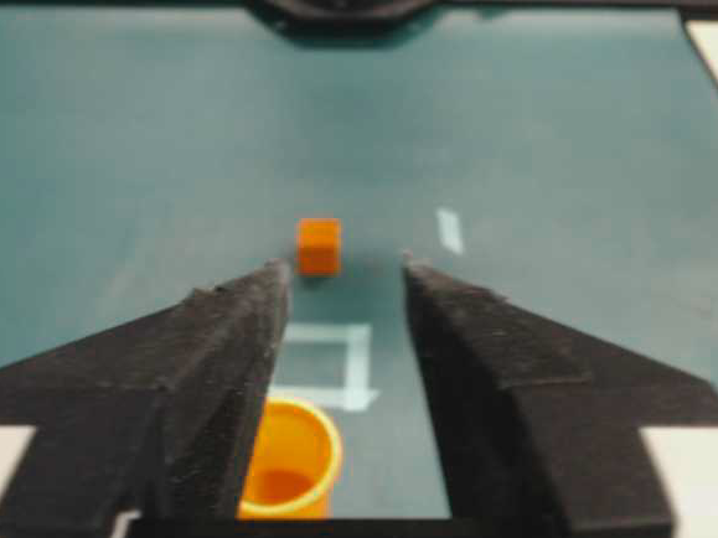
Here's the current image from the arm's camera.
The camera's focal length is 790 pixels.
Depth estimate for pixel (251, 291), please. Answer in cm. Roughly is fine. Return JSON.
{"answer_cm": 14}
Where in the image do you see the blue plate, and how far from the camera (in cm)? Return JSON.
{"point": null, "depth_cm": null}
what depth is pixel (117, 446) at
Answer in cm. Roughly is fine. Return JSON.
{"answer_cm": 8}
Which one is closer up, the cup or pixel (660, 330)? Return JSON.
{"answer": "cup"}
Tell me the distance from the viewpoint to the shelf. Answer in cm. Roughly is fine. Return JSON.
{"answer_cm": null}
